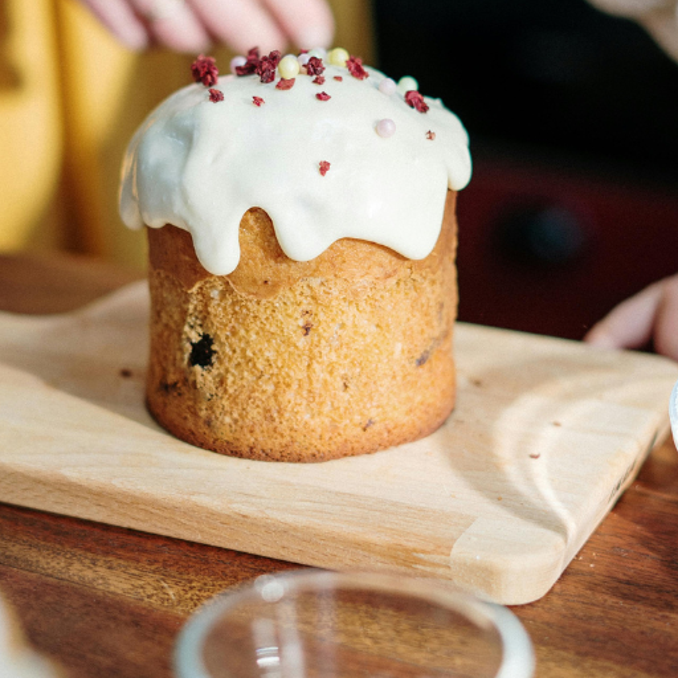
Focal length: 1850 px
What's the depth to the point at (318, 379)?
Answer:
0.575 metres
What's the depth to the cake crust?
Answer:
0.573 metres
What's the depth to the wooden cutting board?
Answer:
0.542 metres
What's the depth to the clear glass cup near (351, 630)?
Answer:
0.449 metres
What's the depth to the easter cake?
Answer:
0.555 metres
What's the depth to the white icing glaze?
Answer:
0.551 metres
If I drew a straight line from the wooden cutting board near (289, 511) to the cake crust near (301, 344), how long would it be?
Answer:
0.056 metres
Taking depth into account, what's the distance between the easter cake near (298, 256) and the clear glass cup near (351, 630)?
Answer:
0.139 metres
